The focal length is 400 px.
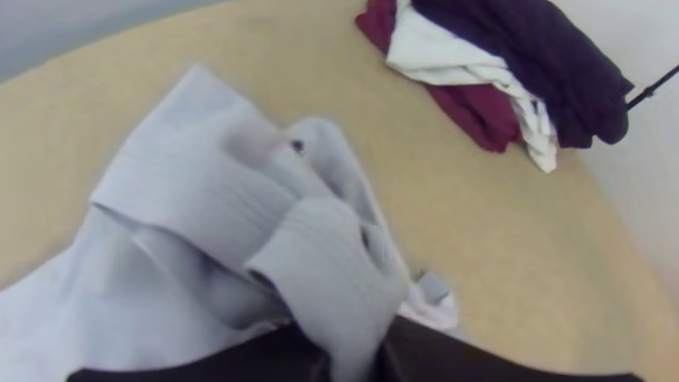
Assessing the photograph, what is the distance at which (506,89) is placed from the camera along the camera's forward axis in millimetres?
387

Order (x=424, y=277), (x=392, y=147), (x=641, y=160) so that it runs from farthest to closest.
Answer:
(x=641, y=160) > (x=392, y=147) > (x=424, y=277)

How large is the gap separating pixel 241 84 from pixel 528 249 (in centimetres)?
30.7

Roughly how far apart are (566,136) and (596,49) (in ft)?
0.397

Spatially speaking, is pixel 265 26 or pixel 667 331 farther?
pixel 667 331

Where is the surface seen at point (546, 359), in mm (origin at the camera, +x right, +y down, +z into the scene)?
(188, 152, 309)

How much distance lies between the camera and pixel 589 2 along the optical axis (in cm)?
129.2

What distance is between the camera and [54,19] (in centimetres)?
33.6

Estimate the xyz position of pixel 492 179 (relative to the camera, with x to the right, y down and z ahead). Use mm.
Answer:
(154, -13, 388)

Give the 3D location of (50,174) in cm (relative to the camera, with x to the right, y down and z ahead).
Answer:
(-19.9, -1.4, 22.6)

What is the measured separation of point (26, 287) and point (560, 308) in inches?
17.60

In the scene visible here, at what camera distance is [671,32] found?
1075mm

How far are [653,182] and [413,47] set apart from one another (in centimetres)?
139.7

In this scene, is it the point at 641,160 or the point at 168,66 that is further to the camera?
the point at 641,160

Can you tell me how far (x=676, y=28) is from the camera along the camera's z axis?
1054mm

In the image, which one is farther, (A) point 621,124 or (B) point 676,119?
(B) point 676,119

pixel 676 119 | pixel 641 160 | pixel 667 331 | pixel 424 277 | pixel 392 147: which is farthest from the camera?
pixel 641 160

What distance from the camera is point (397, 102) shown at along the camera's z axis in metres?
0.385

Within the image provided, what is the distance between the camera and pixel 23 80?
245mm

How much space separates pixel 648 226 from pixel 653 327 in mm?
1195

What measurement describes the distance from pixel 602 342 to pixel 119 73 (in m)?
0.536

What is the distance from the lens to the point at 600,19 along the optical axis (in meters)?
1.292

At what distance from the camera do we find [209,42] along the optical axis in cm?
33.1
